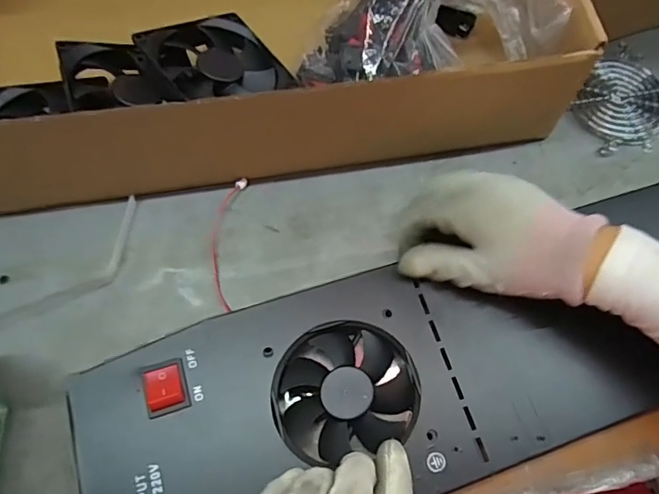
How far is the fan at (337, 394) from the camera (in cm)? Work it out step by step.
Opposite edges: (271, 395), (420, 394)
Actual size ≈ 9.9 cm
Size in the image = √((420 − 271)² + (395 − 394)²) = 149 px
Focal length ≈ 480 px
Depth = focal length × actual size / size in the image = 480 × 9.9 / 149 = 31.9 cm
